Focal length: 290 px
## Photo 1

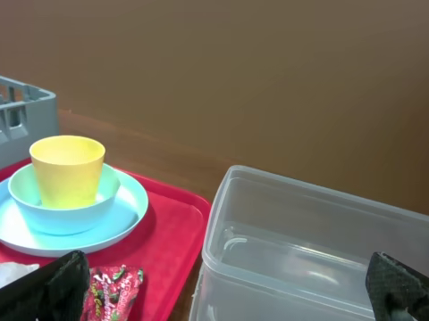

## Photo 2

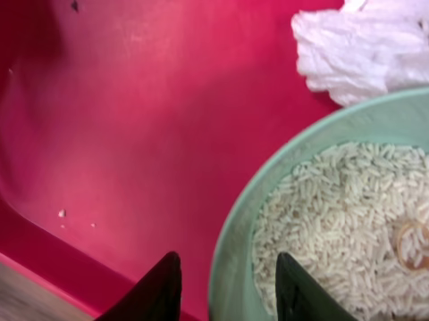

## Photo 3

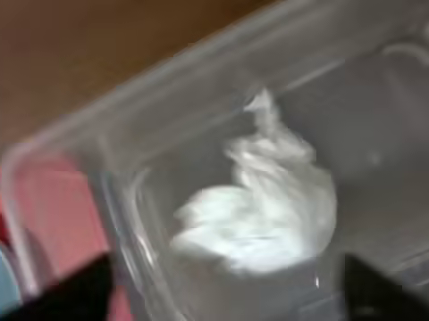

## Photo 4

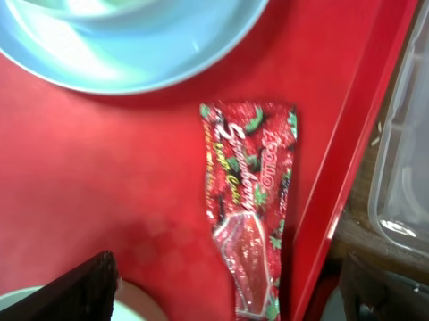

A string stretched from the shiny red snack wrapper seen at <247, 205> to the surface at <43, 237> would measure 12.4 centimeters.
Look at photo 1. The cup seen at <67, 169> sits 31.0 centimeters from the camera.
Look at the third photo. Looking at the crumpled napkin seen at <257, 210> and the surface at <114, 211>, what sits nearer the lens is the crumpled napkin seen at <257, 210>.
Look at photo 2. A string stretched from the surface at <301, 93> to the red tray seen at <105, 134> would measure 8.8 centimeters.
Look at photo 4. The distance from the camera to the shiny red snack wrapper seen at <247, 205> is 17.2 centimeters.
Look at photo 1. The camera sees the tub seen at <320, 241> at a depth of 38.6 centimeters.
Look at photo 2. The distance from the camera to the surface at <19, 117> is 14.0 centimeters.
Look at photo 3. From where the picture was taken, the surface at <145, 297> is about 25.3 centimeters away.
